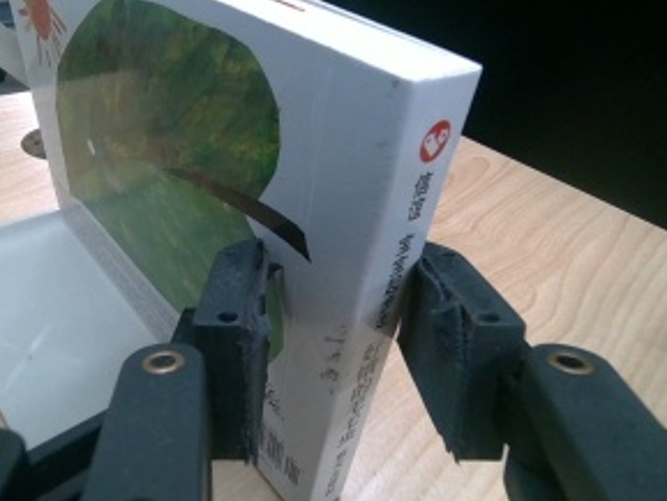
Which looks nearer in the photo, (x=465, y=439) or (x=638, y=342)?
(x=465, y=439)

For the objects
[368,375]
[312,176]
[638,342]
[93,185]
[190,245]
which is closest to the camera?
[312,176]

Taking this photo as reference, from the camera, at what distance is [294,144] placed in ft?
0.258

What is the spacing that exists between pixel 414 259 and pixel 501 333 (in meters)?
0.020

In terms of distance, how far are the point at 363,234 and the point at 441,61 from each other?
2.6cm

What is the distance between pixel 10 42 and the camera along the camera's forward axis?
0.620 feet

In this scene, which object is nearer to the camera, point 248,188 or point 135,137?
point 248,188

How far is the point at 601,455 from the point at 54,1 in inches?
7.19

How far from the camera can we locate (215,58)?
0.282ft

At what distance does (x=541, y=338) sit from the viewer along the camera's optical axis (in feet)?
0.758

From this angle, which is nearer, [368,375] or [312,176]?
[312,176]

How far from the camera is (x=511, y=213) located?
0.316 m

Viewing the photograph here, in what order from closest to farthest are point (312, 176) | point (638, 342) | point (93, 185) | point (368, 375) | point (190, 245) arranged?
point (312, 176)
point (368, 375)
point (190, 245)
point (93, 185)
point (638, 342)

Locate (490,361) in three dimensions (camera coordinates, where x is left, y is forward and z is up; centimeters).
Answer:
(-2.3, 7.5, -1.6)

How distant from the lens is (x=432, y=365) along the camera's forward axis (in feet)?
0.282

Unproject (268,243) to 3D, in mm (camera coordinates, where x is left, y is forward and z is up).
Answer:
(12, 93, 1)

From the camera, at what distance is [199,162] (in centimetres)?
10.3

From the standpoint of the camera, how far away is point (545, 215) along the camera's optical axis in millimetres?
321

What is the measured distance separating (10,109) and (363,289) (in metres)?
0.333

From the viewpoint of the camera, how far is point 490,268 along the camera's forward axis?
0.266 m

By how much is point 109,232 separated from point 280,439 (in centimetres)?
10.6

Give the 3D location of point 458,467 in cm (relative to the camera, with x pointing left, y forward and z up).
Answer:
(-4.1, 17.1, -7.2)

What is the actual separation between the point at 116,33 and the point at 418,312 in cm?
9.7
